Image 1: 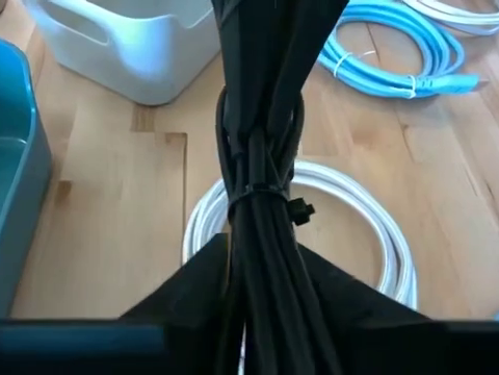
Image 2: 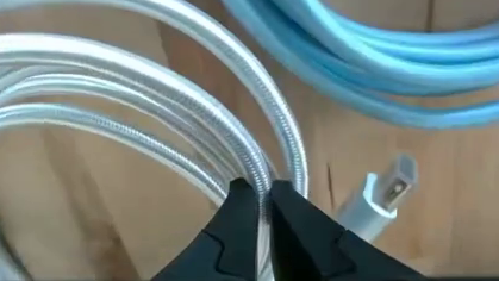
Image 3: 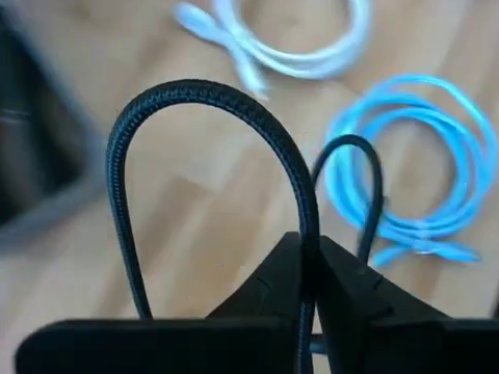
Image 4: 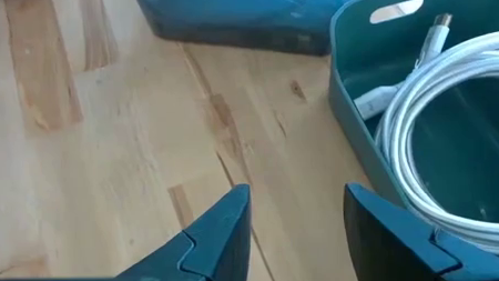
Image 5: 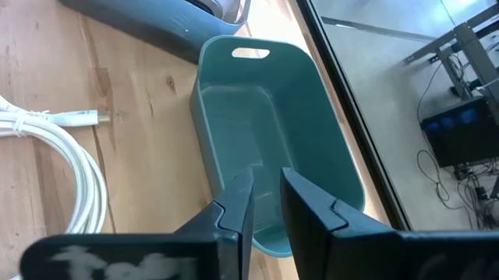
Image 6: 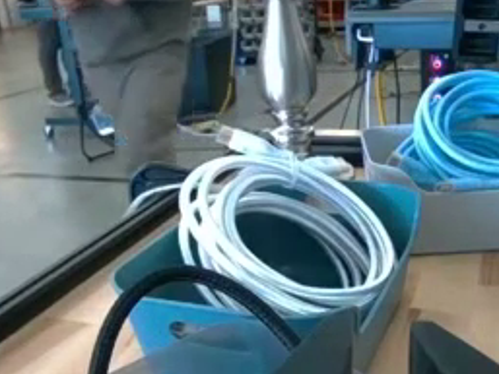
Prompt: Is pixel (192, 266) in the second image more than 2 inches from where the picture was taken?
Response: yep

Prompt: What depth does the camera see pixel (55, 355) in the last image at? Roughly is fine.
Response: Approximately 19 inches.

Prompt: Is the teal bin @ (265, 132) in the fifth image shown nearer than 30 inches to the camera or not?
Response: yep

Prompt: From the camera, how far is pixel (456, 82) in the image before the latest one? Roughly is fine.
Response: Depth: 104 inches.

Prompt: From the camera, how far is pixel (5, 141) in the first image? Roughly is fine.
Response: Around 9 inches.

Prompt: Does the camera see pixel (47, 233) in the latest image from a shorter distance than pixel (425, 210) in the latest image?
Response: nope

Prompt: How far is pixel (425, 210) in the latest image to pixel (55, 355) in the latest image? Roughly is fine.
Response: Straight line: 13 inches.

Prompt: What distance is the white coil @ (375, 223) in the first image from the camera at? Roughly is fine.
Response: About 9 inches from the camera.

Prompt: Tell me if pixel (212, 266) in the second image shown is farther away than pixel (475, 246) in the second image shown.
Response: nope

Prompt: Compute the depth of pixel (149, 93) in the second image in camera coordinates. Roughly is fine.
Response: 4 inches, roughly.

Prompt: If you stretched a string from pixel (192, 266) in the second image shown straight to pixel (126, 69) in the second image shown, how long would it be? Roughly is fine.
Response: Somewhere around 2 inches.

